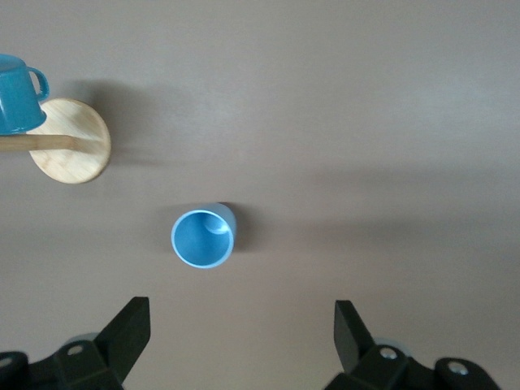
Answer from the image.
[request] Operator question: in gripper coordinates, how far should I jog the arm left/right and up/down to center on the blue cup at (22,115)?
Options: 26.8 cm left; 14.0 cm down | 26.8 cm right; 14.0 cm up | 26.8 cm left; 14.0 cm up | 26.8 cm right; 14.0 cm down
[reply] 26.8 cm left; 14.0 cm up
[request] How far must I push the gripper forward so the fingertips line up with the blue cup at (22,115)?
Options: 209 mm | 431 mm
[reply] 209 mm
